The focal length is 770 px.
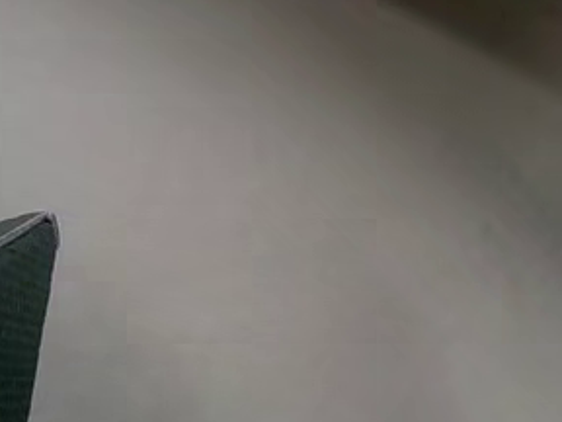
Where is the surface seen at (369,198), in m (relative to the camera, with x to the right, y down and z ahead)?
(0.018, -0.003, 0.161)

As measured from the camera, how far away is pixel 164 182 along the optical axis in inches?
5.74

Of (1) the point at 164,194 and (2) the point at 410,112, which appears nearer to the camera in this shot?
(1) the point at 164,194

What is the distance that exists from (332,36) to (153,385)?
0.341 feet

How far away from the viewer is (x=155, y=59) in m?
0.16

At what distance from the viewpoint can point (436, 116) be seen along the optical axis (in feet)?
0.61

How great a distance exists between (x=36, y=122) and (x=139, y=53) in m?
0.03

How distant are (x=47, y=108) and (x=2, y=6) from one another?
2.9 centimetres

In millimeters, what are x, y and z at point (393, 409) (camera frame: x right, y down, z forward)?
(19, 34, 133)

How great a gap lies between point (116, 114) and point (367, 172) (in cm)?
5.4

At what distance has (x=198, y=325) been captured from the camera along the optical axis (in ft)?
0.43

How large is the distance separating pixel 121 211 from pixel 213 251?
0.02 metres

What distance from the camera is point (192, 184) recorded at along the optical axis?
0.15 metres

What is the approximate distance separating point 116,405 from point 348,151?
7.8 cm

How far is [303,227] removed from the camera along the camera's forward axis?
151mm

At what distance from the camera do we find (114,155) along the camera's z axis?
146 millimetres

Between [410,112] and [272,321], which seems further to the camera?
[410,112]

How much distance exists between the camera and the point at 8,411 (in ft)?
0.27

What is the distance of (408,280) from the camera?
15.1 cm

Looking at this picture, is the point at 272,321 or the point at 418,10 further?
the point at 418,10

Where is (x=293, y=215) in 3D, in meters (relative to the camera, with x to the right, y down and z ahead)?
(0.002, 0.001, 0.152)
